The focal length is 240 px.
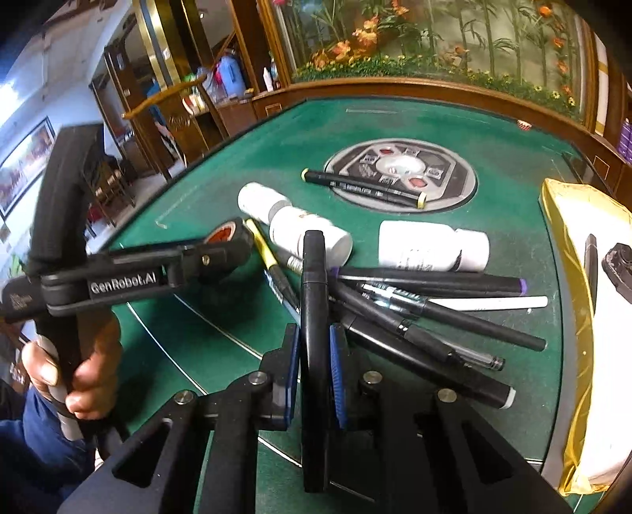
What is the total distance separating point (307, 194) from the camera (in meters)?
0.266

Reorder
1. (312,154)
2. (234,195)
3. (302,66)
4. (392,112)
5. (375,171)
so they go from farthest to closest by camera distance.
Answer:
(302,66) → (392,112) → (312,154) → (234,195) → (375,171)

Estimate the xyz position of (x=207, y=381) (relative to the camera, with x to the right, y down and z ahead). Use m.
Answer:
(-0.075, 0.081, 0.145)

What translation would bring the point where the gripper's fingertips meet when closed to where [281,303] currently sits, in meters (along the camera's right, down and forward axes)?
(-0.025, -0.010, 0.043)

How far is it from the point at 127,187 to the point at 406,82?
3.385 metres

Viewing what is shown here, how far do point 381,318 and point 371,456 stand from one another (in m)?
0.080

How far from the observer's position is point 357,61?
965 millimetres

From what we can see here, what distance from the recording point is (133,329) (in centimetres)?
18.8

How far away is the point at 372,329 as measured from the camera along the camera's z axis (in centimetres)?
13.5

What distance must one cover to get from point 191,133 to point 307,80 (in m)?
0.772

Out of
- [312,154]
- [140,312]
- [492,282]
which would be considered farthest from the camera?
[312,154]

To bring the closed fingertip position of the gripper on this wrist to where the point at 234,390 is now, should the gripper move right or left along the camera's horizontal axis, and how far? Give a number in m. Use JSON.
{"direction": "left", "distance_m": 0.028}

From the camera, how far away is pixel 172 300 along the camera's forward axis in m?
0.203

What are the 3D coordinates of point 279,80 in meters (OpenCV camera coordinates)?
(-0.227, -1.190, 1.209)

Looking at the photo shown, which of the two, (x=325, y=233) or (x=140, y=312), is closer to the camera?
(x=325, y=233)

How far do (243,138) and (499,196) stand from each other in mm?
518

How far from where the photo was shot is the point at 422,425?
62 millimetres

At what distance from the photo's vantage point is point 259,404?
7.0 cm

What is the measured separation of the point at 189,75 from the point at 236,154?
1.879m

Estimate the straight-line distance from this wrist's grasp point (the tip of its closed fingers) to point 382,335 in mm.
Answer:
38

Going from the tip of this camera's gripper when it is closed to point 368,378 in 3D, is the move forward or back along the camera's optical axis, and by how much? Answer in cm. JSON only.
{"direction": "back", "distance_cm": 5.2}

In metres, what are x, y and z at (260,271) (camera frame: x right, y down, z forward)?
(-0.046, 0.005, 0.202)

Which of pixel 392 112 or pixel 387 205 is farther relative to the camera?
pixel 392 112

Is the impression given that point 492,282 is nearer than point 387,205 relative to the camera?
Yes

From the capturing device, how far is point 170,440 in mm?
45

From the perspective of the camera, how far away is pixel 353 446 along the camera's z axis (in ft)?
0.342

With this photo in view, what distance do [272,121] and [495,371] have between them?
0.653 metres
